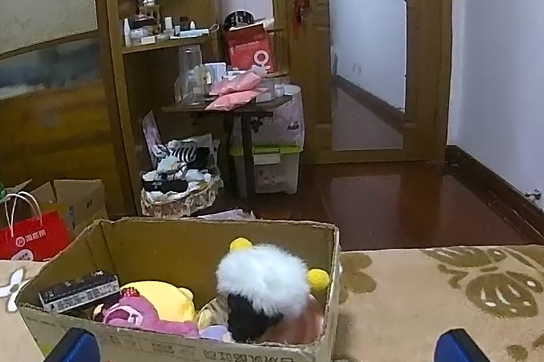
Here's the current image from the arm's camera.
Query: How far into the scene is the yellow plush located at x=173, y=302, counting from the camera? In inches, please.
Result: 14.1 inches
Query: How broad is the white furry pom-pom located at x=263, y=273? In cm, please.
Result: 4.1 centimeters
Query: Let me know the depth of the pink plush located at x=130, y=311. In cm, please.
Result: 29.4 centimeters
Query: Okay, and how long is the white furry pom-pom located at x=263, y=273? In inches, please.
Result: 2.3 inches
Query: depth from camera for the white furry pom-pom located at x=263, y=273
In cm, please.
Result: 23.8 centimeters
